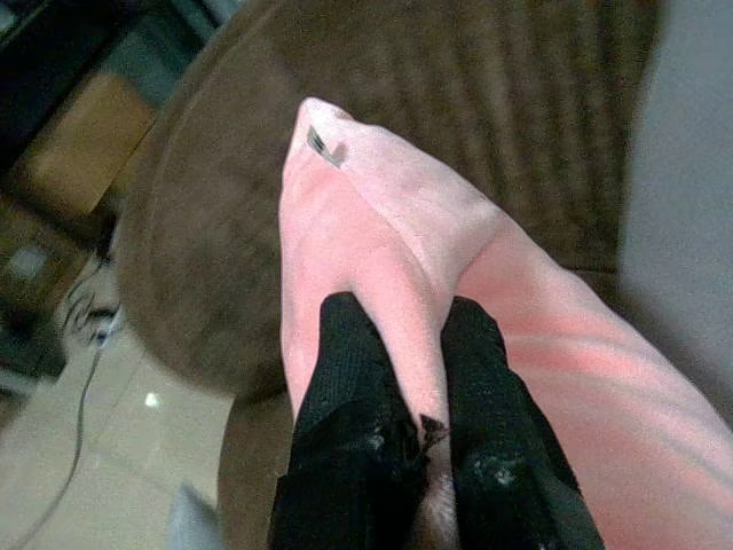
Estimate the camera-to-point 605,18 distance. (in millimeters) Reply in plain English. Along the camera's viewing axis, point 605,18 is 352 mm out.
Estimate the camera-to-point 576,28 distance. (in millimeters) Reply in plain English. Along the camera's viewing axis, point 576,28 is 365 mm out.
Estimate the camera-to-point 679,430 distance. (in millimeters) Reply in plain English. Along the camera's viewing axis, point 679,430 is 126 mm out.
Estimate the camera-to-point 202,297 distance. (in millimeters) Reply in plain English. Along the camera's viewing axis, point 202,297 is 515 mm out.
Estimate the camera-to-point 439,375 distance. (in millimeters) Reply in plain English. Along the camera's viewing axis, point 439,375 is 65 mm out.
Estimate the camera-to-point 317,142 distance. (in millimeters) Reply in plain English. Along the camera's viewing axis, point 317,142 is 180 mm out.
